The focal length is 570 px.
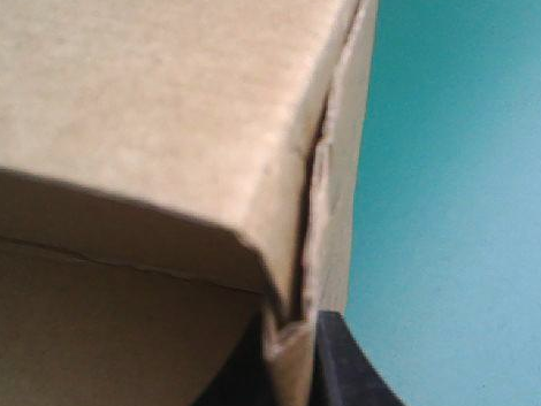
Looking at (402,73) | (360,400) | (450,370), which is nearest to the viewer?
(360,400)

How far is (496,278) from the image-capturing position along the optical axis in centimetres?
26.8

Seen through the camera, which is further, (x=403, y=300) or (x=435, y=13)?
(x=435, y=13)

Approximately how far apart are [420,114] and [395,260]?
99 millimetres

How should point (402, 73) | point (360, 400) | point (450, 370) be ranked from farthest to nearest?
point (402, 73) > point (450, 370) > point (360, 400)

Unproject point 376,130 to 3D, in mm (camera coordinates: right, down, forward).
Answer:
(61, -42, 324)

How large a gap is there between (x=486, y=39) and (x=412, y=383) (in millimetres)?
229

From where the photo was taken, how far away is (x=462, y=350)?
0.251 m

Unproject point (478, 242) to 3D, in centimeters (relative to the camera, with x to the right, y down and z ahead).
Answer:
(10.3, 1.9, 28.0)

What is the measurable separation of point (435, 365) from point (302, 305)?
18.0 centimetres

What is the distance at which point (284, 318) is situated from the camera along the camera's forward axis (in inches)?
3.39

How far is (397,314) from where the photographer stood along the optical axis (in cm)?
26.2

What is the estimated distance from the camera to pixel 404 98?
1.105 feet

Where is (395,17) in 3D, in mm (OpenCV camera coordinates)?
(83, -123, 377)

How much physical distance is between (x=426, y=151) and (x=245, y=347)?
0.780 feet

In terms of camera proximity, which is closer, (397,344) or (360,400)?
(360,400)

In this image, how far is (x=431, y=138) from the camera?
318mm

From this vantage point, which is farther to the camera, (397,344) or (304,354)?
(397,344)

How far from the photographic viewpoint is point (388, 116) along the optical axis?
1.081ft

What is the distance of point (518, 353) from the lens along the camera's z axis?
9.77 inches

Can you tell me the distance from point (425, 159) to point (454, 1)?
13.8cm

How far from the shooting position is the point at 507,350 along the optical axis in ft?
0.817
